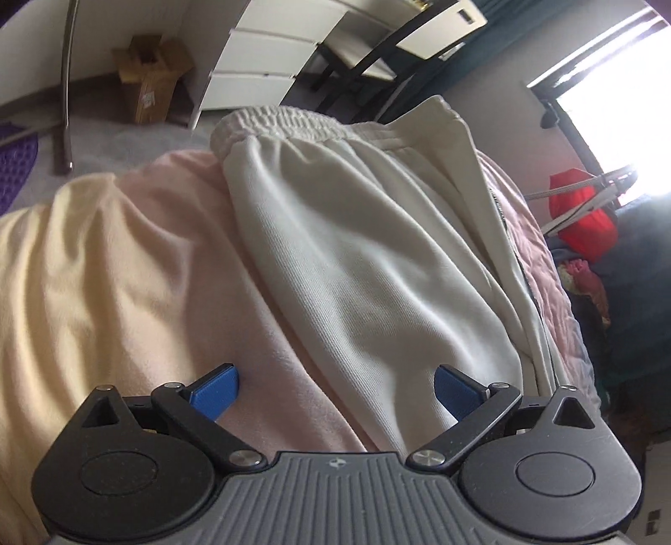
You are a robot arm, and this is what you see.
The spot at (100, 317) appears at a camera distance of 5.3 inches.
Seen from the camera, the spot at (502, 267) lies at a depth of 13.4 inches.
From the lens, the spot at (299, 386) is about 6.5 inches away.
